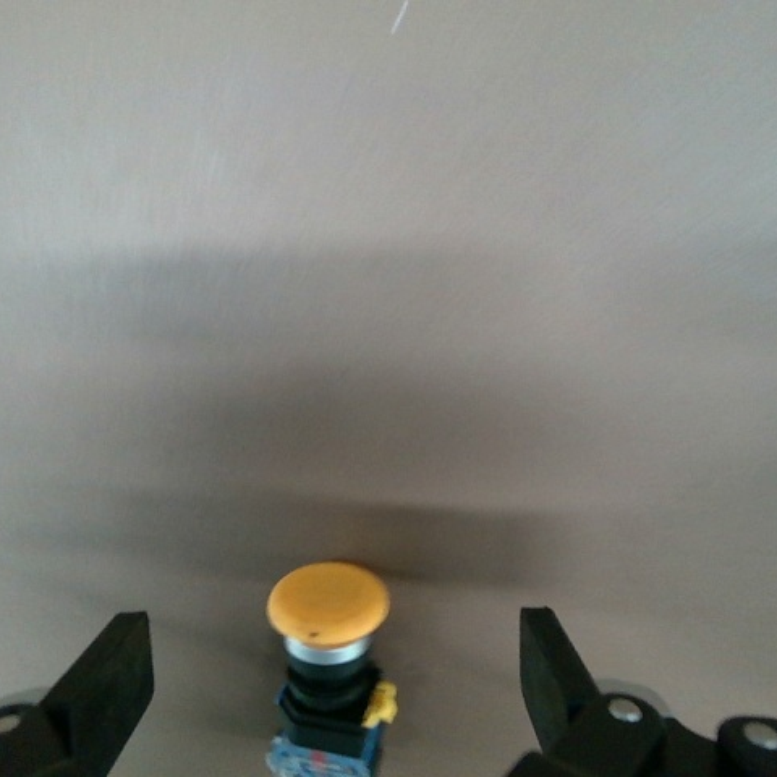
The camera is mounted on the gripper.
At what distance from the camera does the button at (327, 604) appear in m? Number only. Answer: 0.205
